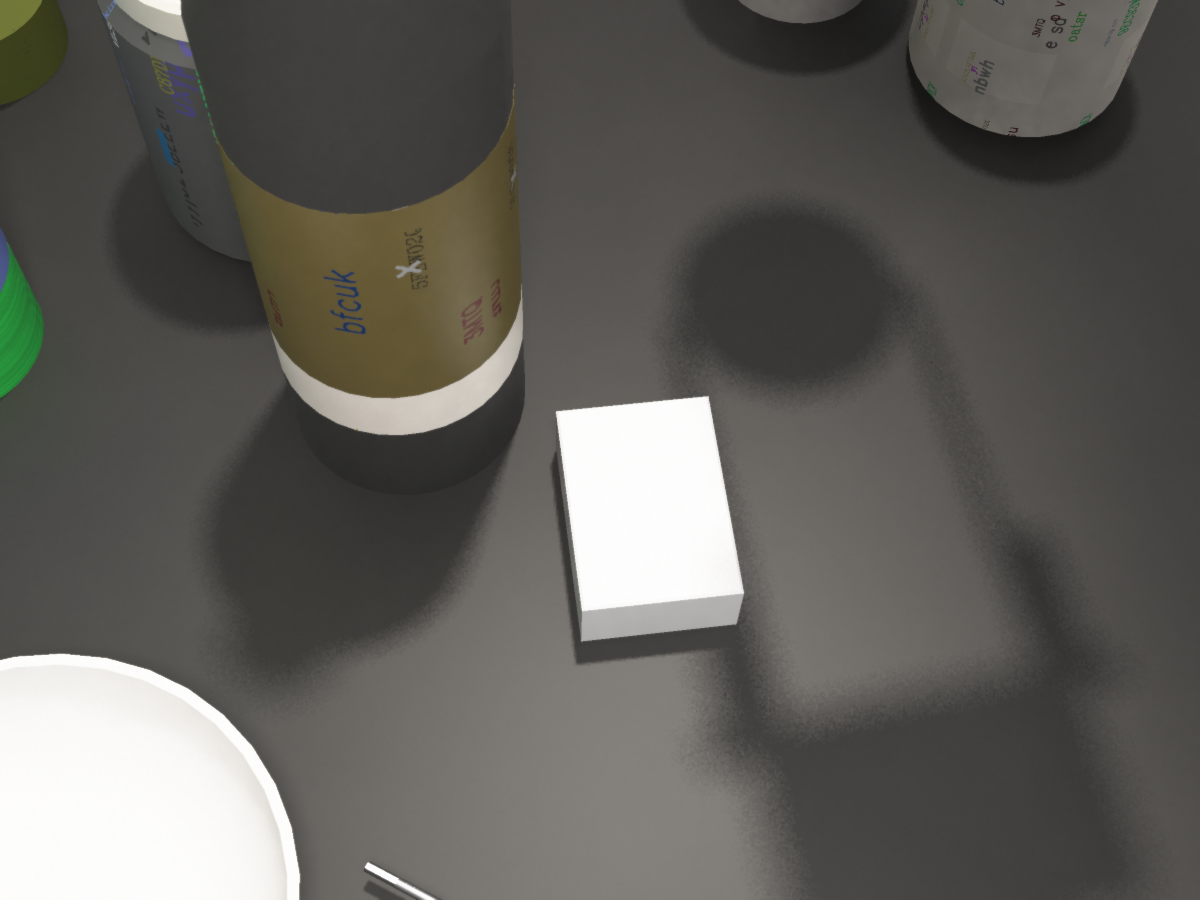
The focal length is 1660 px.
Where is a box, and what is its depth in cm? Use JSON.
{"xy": [647, 519], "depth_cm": 49.9}
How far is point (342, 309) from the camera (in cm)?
43.6
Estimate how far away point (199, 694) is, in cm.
49.7
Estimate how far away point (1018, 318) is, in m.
0.57
